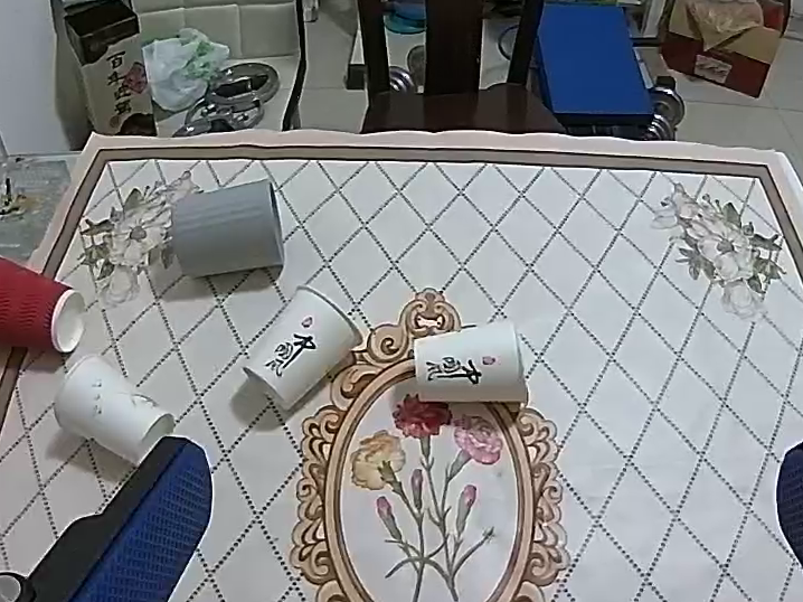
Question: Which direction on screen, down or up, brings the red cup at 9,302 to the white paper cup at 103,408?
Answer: down

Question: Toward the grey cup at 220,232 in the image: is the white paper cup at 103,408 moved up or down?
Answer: up

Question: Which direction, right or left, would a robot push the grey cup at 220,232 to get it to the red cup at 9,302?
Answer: left

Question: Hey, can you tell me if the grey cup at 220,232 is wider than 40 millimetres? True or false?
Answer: true

